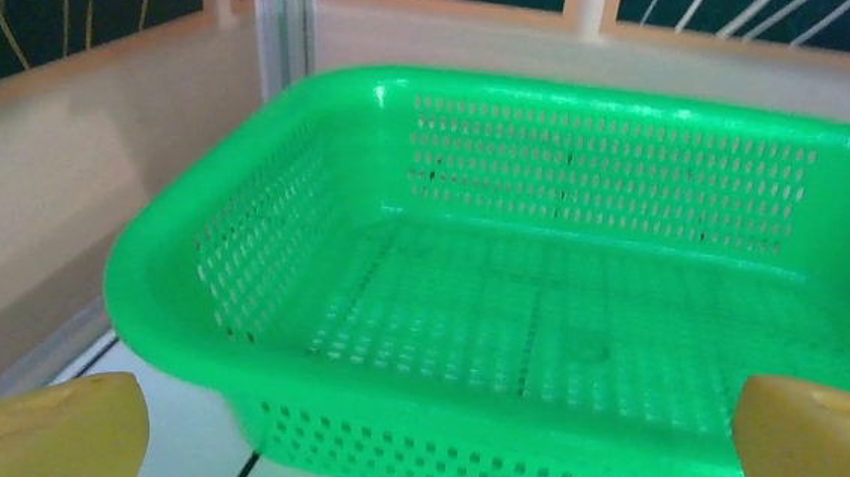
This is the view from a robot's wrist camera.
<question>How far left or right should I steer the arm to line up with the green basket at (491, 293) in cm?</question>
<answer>3.2 cm right</answer>
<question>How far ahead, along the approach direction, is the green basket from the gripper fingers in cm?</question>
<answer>20.9 cm</answer>
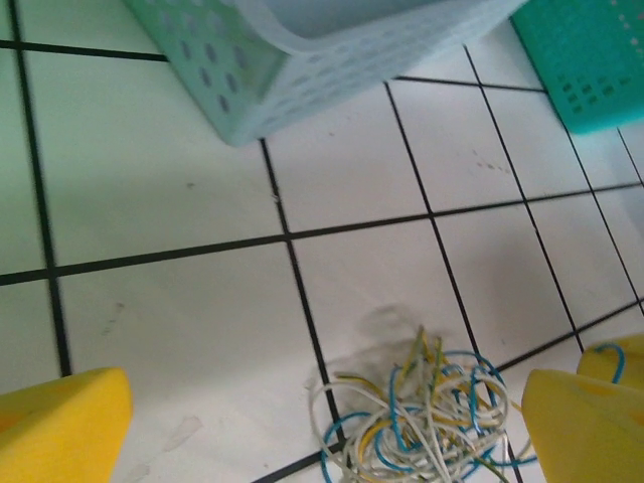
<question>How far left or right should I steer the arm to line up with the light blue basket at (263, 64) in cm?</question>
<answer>2.2 cm left</answer>
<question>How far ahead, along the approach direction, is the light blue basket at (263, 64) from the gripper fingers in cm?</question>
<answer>8.5 cm</answer>
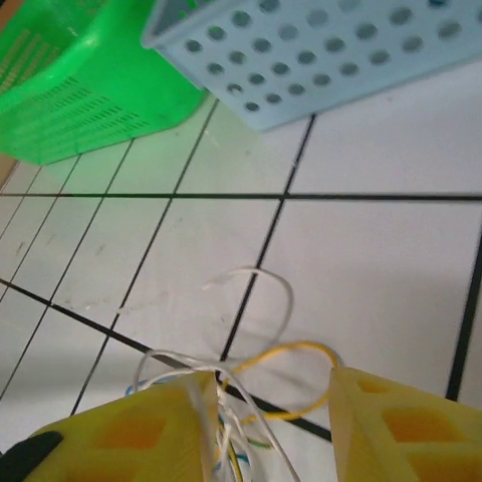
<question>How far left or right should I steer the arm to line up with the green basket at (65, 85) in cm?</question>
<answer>13.1 cm left</answer>
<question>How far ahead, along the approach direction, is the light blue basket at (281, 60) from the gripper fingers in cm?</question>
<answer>14.1 cm</answer>
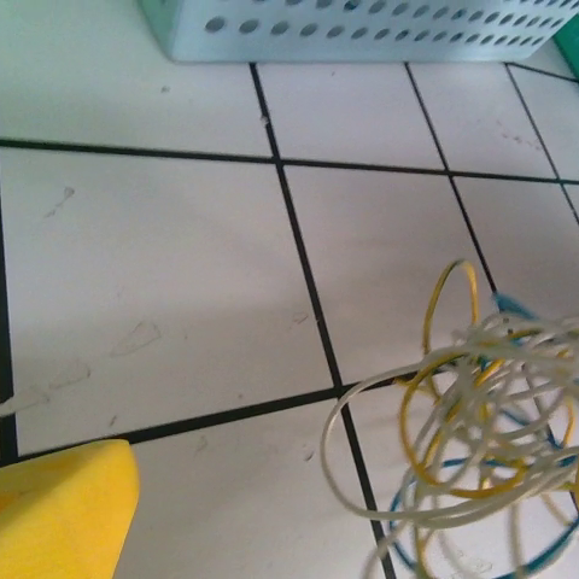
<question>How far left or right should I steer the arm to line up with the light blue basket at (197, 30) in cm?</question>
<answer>6.0 cm left</answer>
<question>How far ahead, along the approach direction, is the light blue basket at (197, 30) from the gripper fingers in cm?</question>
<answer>13.8 cm</answer>
